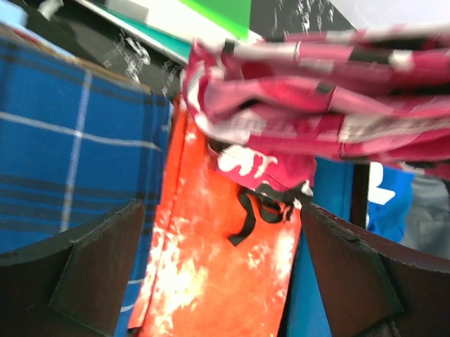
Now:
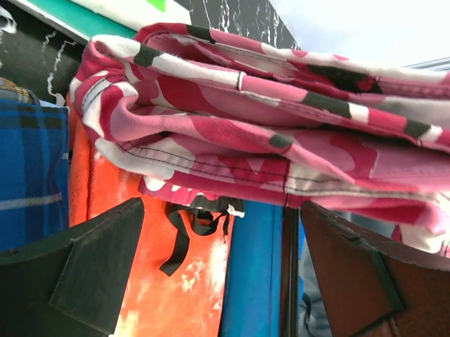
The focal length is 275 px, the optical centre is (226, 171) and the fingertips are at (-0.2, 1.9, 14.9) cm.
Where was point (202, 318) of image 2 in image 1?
[264, 299]
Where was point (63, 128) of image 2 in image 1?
[166, 107]
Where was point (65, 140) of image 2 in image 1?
[167, 115]
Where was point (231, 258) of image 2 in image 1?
[300, 251]
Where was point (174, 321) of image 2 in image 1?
[239, 293]
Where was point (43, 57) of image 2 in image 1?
[161, 76]
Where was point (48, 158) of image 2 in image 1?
[156, 122]
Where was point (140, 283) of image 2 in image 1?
[212, 246]
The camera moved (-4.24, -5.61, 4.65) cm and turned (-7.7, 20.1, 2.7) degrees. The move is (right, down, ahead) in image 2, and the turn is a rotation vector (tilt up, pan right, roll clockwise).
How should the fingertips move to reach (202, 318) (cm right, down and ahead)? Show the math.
In image 1: (264, 299)
Lens distortion: small
Without the rotation = (264, 299) rotated by (7.7, -20.1, -2.7) degrees = (172, 258)
Parallax in y = 258 - 318 = -60 px
Pixels from centre = 258 - 171 = 87 px
Depth = (focal length * move down - pixels from centre * move ahead) / parallax = (275 * (-5.61) - 87 * 4.65) / (-60) = (-1542.75 - 404.55) / (-60) = -1947.3 / (-60) = 32.5 cm
Right of the camera: about -2.8 cm
Down from the camera: about 17.6 cm
Offset = (right, down, depth) - fingertips = (-2.8, 17.6, 32.5) - (-0.2, 1.9, 14.9) = (-2.6, 15.7, 17.6) cm
Is that point where the fingertips would close? no
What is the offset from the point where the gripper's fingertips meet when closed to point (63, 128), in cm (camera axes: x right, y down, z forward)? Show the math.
In image 1: (166, 107)
Lens distortion: small
Without the rotation = (166, 107) rotated by (7.7, -20.1, -2.7) degrees = (41, 58)
Parallax in y = 58 - 128 = -70 px
Pixels from centre = 58 - 171 = -113 px
Depth = (focal length * move down - pixels from centre * move ahead) / parallax = (275 * (-5.61) - (-113) * 4.65) / (-70) = (-1542.75 - (-525.45)) / (-70) = -1017.3 / (-70) = 14.5 cm
Right of the camera = (x - centre x) * depth / focal length = (63 - 226) * 14.5 / 275 = -8.6 cm
Down from the camera = (y - centre y) * depth / focal length = (128 - 171) * 14.5 / 275 = -2.3 cm
Offset = (right, down, depth) - fingertips = (-8.6, -2.3, 14.5) - (-0.2, 1.9, 14.9) = (-8.4, -4.2, -0.4) cm
Is that point where the fingertips would close? no
